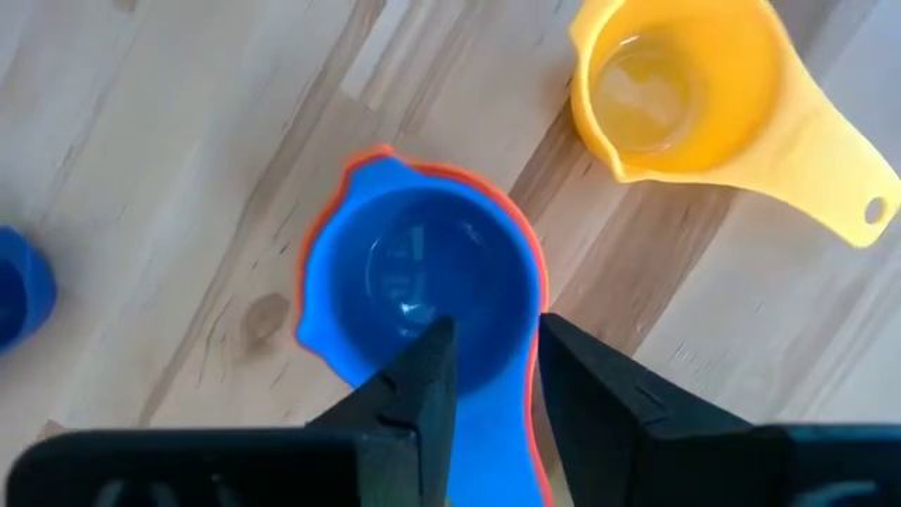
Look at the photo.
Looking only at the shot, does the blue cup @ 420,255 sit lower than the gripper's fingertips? no
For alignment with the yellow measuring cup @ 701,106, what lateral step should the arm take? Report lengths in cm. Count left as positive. -8.9
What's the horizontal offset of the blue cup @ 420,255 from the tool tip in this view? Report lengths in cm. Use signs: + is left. +2.7
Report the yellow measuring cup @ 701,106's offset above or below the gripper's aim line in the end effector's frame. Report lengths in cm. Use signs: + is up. +4.7
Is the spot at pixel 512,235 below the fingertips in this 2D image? no
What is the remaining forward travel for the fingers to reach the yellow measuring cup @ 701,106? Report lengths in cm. 10.2
